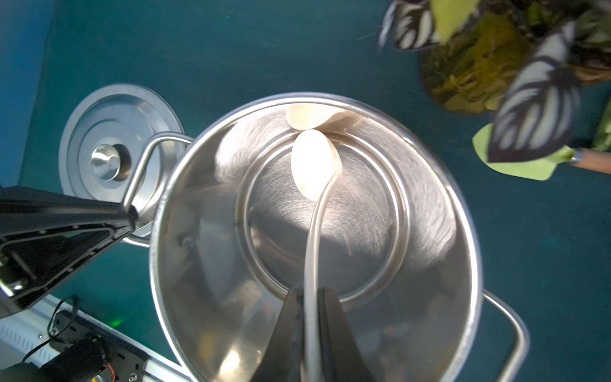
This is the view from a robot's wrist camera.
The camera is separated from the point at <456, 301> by 17.3 cm.
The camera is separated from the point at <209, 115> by 36.0 cm.
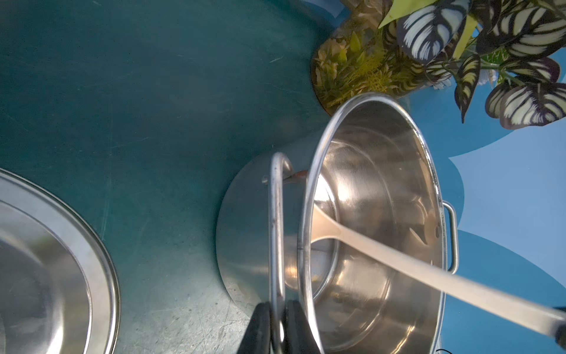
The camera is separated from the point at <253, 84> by 29.3 cm.
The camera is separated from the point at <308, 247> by 10.6 cm.
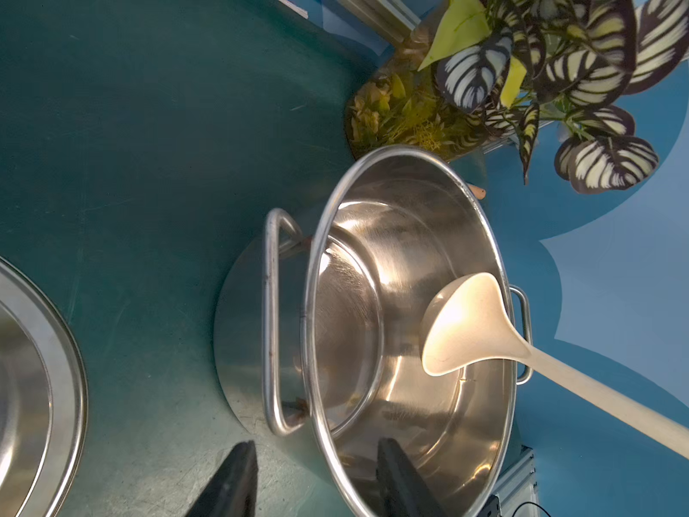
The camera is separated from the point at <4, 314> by 16.9 cm.
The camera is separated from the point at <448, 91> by 25.7 cm.
